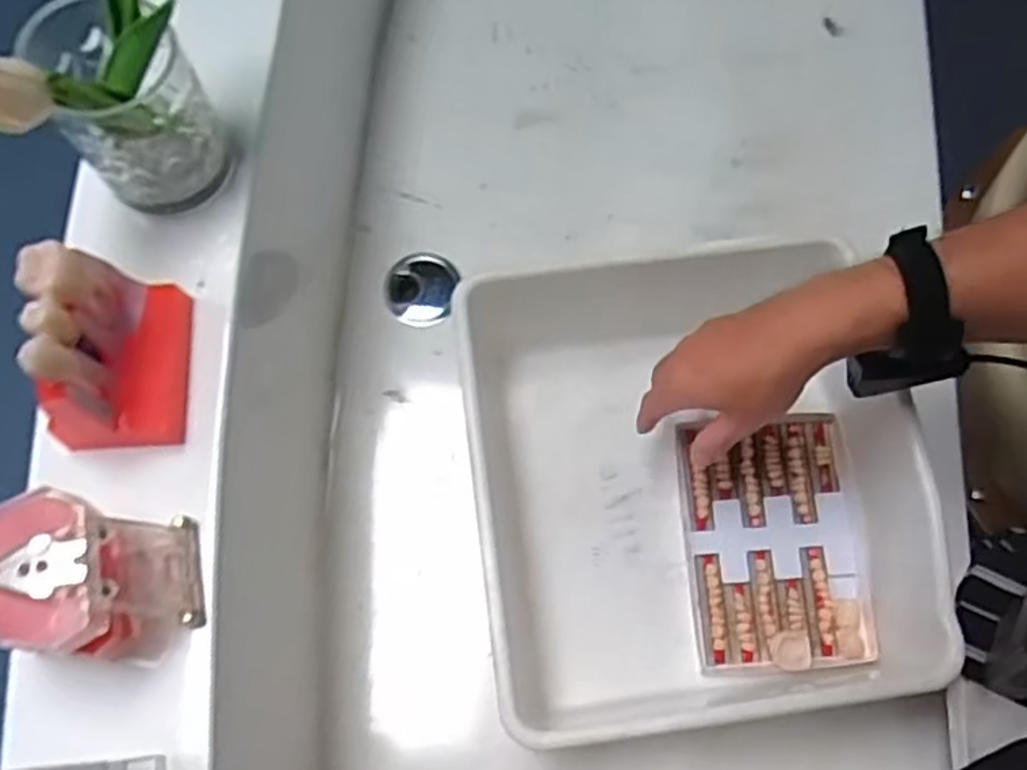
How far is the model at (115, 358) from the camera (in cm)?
41.9
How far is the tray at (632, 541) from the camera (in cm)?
59.8
